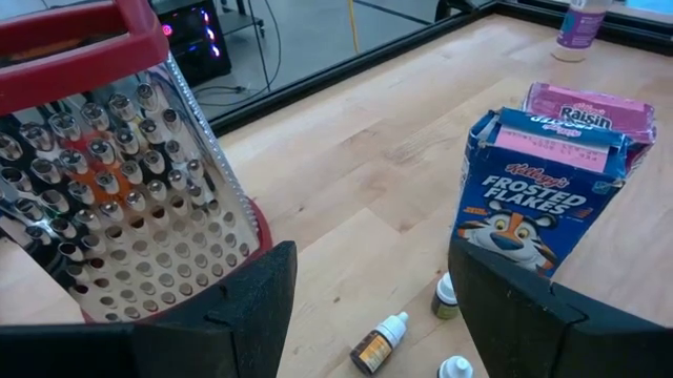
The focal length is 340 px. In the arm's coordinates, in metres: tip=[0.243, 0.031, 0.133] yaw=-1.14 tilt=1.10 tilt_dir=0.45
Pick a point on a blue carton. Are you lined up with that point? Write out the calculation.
Blue carton: pixel (536, 200)
Spot straight below the gripper: below the picture
Error right in the picture: about 0.104 m
Error up in the picture: about 0.072 m
Picture right, in the arm's axes = (cos(yaw), sin(yaw)) = (cos(-1.14), sin(-1.14)) = (0.418, -0.909)
Picture up, in the arm's axes = (-sin(yaw), cos(yaw)) = (0.909, 0.418)
Move = error right * picture right + error up * picture up = 0.104 * (0.418, -0.909) + 0.072 * (0.909, 0.418) = (0.109, -0.064) m
Target = tip + move = (0.243, 0.031) + (0.109, -0.064) = (0.352, -0.033) m
Length of the move = sqrt(0.109^2 + (-0.064)^2) = 0.126 m
Lined up (within 0.02 m)? 0.126 >= 0.02, so no
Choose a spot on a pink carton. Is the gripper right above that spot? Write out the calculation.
Pink carton: pixel (589, 110)
Spot straight below the gripper: below the picture
Error right in the picture: about 0.145 m
Error up in the picture: about 0.122 m
Picture right, in the arm's axes = (cos(yaw), sin(yaw)) = (cos(-1.14), sin(-1.14)) = (0.418, -0.909)
Picture up, in the arm's axes = (-sin(yaw), cos(yaw)) = (0.909, 0.418)
Move = error right * picture right + error up * picture up = 0.145 * (0.418, -0.909) + 0.122 * (0.909, 0.418) = (0.172, -0.081) m
Target = tip + move = (0.243, 0.031) + (0.172, -0.081) = (0.415, -0.050) m
Length of the move = sqrt(0.172^2 + (-0.081)^2) = 0.190 m
Lined up (within 0.02 m)? 0.190 >= 0.02, so no
